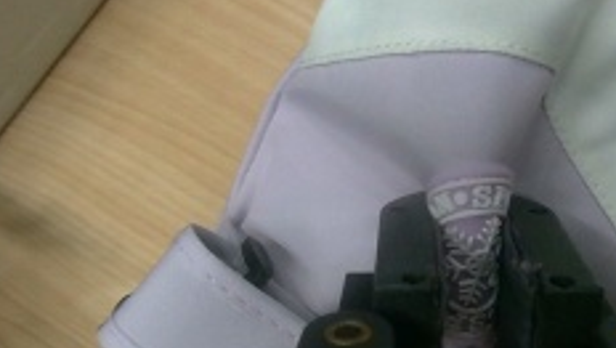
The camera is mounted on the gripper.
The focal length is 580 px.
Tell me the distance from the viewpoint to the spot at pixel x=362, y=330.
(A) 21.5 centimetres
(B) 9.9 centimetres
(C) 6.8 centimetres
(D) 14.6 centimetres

C

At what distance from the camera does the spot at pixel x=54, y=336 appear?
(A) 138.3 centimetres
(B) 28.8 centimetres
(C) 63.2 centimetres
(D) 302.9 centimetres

B

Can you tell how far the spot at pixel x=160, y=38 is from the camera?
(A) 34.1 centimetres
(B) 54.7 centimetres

A

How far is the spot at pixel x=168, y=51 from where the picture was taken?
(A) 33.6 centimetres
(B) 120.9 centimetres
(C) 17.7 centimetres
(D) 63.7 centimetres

A

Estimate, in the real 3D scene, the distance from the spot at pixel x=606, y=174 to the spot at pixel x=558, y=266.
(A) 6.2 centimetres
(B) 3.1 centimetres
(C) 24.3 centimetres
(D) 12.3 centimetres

B

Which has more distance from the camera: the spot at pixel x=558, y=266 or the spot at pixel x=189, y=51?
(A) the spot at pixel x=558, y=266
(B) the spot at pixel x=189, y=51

B

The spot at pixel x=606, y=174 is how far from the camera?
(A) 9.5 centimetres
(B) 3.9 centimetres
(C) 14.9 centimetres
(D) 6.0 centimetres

A

